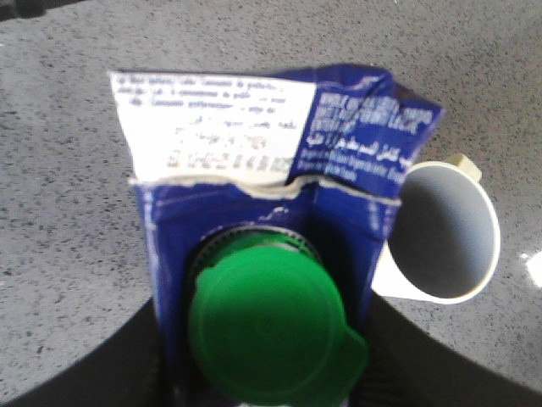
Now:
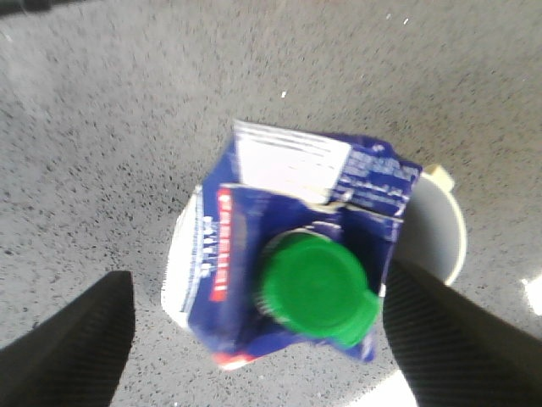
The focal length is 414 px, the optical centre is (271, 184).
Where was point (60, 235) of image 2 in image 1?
[63, 250]
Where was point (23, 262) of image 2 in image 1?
[24, 282]
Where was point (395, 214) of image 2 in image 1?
moved
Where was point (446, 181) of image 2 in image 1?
[475, 172]
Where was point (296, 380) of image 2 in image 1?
hidden
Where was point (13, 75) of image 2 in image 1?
[4, 82]
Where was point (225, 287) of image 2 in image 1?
moved
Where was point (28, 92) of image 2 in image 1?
[21, 100]
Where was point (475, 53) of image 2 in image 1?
[487, 35]
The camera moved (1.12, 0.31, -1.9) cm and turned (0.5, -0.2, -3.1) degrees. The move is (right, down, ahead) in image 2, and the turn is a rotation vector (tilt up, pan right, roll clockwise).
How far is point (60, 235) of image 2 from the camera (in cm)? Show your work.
In image 1: (63, 250)
Lens distortion: small
Without the rotation = (63, 250) rotated by (-0.5, 0.2, 3.1) degrees = (61, 242)
Shift in y = 242 - 235 = 7 px, too small to triangulate
Estimated depth ≈ 30.1 cm
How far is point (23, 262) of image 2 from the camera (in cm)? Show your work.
In image 1: (24, 282)
Lens distortion: small
Without the rotation = (24, 282) rotated by (-0.5, 0.2, 3.1) degrees = (20, 272)
Shift in y = 272 - 262 = 10 px
Pixels from centre = 272 - 184 = 88 px
Depth = (focal length · move down - pixels from centre · move ahead) / shift = (414 · 0.31 - 88 · (-1.9)) / 10 = (128.34 - (-167.2)) / 10 = 295.54 / 10 = 29.6 cm
